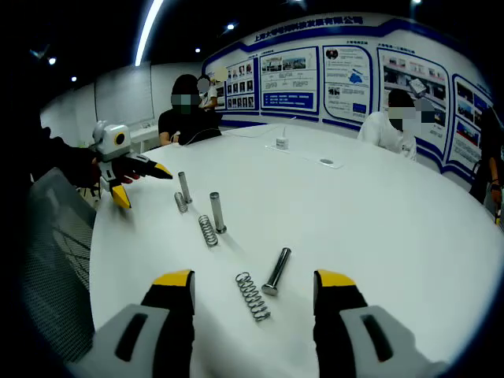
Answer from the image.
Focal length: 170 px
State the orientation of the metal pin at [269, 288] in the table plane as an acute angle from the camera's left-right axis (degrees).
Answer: 67
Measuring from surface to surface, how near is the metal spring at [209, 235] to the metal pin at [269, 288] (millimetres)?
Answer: 77
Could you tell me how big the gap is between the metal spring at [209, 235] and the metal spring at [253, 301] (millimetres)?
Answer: 53
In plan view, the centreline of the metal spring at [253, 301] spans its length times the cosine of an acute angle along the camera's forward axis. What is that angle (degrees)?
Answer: 21
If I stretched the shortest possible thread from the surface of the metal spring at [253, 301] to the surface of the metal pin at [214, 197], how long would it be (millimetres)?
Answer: 70
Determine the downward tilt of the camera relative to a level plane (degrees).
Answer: 29
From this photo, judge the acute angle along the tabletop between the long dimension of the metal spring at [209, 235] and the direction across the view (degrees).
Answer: 62
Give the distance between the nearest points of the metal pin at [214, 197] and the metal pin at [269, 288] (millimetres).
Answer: 83
